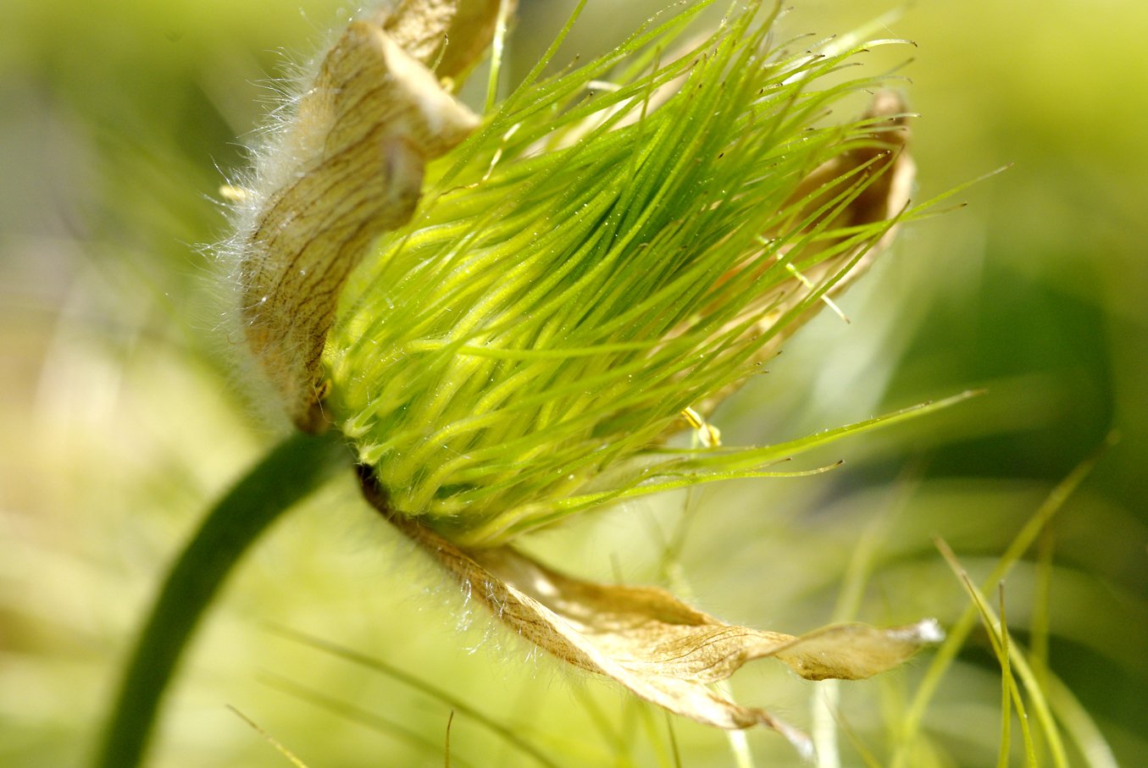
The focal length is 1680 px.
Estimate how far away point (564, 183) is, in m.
0.08
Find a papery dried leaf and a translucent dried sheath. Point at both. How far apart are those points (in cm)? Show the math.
Papery dried leaf: at (655, 635), depth ≈ 8.2 cm
Translucent dried sheath: at (336, 200), depth ≈ 7.2 cm
Difference in the image plane ≈ 2.5 cm
Depth difference = 8.2 - 7.2 = 1.0 cm
Total distance = √(difference in the image plane² + depth difference²) = √(2.5² + 1.0²) = 2.7 cm
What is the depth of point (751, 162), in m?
0.08
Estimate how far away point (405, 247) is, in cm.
8.3
